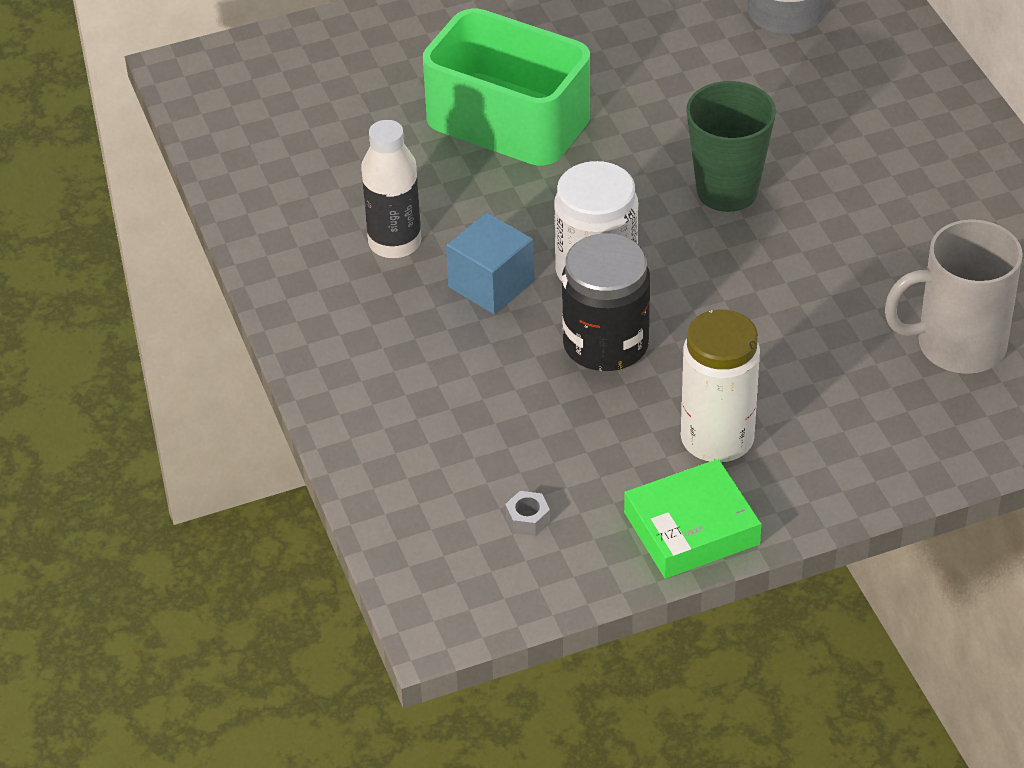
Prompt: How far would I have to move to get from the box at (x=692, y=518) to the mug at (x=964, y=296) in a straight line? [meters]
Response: approximately 0.30 meters

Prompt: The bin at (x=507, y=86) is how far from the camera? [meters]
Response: approximately 2.53 meters

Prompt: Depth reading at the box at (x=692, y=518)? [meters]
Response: approximately 2.13 meters

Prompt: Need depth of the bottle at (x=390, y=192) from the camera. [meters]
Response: approximately 2.32 meters

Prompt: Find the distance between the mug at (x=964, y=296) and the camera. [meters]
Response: approximately 2.20 meters

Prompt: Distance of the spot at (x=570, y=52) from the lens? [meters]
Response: approximately 2.47 meters

